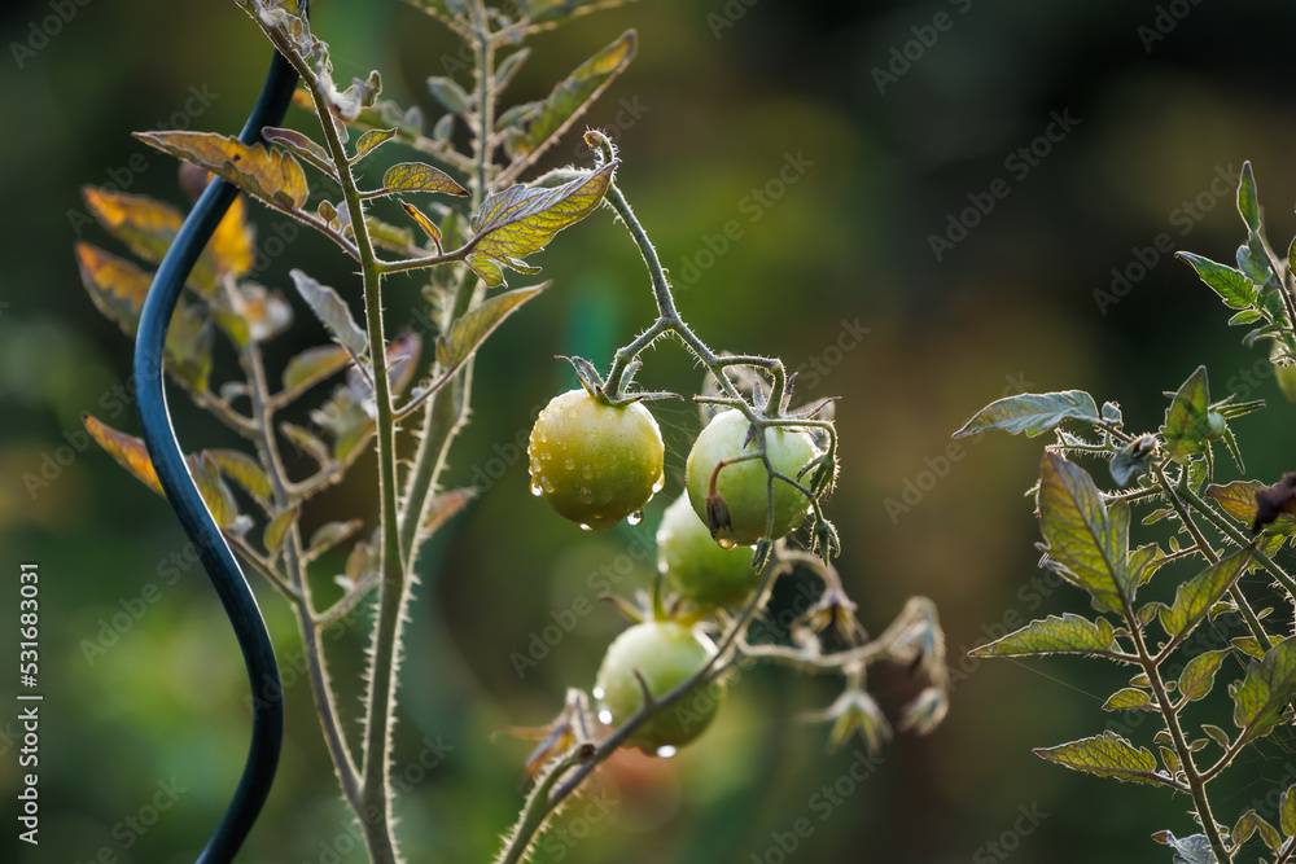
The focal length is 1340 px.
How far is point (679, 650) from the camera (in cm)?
41.1
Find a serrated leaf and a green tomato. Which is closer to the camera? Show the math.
Serrated leaf: at (240, 165), depth ≈ 27.3 cm
Green tomato: at (595, 459), depth ≈ 30.3 cm
Compare the depths: 27.3 < 30.3
Answer: serrated leaf
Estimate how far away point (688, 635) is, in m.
0.421
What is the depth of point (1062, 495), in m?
0.243
